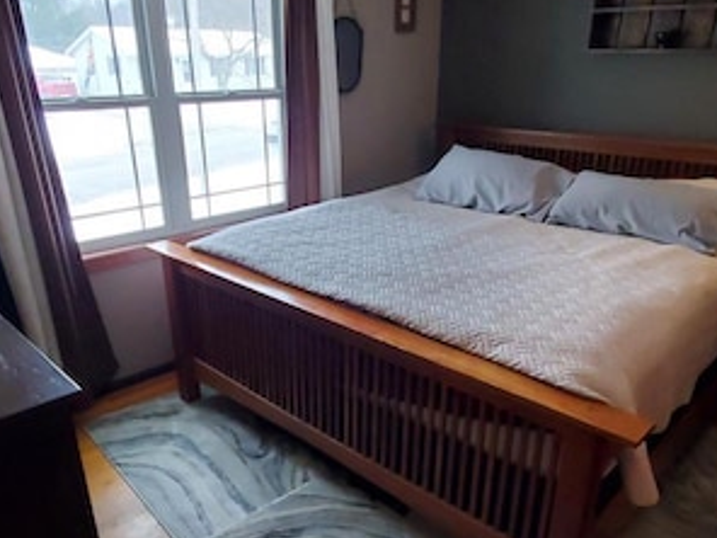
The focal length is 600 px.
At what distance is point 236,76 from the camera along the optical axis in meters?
3.13

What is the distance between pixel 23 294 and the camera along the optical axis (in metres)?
2.44

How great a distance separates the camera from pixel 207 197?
3.18m

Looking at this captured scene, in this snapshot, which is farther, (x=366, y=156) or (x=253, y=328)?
(x=366, y=156)

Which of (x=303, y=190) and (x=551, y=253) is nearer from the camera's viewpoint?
(x=551, y=253)

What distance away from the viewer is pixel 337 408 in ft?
6.64

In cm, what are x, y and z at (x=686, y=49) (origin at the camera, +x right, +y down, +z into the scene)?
(157, -102, 292)

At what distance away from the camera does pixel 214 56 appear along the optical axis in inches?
120

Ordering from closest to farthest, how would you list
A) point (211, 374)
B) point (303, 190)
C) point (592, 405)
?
point (592, 405)
point (211, 374)
point (303, 190)

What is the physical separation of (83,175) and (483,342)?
6.69ft

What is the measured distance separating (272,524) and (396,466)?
46 cm

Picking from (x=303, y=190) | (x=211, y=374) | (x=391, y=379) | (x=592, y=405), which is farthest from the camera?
(x=303, y=190)

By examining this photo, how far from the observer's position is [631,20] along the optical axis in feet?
10.1

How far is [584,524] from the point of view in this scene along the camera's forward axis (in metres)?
1.41

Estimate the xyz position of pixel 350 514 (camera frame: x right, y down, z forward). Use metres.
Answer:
(-0.03, 0.84, 1.96)

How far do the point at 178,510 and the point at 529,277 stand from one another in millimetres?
1446

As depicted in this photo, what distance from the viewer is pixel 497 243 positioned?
241 centimetres

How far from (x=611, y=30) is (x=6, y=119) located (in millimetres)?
2827

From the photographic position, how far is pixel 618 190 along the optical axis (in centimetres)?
265

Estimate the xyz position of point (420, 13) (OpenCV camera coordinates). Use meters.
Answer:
(0.38, -1.53, 3.77)

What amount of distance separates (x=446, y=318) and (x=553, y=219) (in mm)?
1267

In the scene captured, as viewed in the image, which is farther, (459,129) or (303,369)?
(459,129)

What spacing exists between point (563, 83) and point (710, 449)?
2.09 m
